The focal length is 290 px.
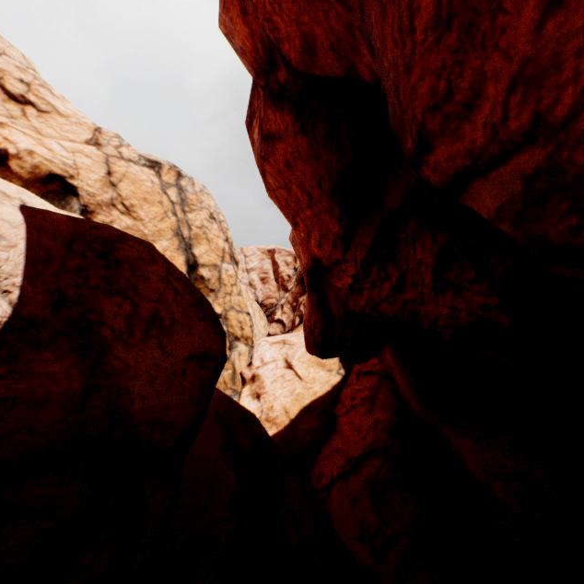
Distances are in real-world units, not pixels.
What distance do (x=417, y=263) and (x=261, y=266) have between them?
1501 inches

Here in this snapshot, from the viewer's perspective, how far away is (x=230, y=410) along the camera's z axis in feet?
24.6

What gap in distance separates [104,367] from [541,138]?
449 cm

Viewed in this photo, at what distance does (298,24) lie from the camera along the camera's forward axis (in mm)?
3134

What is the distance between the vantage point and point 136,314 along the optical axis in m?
3.98

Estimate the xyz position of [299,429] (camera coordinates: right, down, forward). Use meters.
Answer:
(0.46, 7.96, 17.01)

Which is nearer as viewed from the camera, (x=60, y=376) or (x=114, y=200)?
(x=60, y=376)

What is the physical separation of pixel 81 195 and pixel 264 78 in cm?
1460

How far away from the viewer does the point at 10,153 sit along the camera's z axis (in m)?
13.4

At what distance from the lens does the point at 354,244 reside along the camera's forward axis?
7.08m

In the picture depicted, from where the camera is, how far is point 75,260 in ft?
12.0

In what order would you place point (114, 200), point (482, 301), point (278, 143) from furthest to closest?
point (114, 200), point (278, 143), point (482, 301)

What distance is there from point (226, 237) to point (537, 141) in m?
25.5

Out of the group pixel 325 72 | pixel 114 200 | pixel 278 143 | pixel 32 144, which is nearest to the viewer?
pixel 325 72

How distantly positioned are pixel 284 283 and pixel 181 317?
33.6 meters

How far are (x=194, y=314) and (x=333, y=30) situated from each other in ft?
12.5

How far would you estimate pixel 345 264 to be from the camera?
7777 millimetres

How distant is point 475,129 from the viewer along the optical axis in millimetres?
2033

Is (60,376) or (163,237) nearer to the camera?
(60,376)

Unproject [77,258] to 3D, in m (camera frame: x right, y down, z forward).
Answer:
(-2.68, -0.42, 3.69)

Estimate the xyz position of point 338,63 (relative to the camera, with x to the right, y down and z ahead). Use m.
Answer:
(0.53, -2.61, 3.36)

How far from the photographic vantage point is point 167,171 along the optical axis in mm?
21213

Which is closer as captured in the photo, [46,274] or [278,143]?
[46,274]
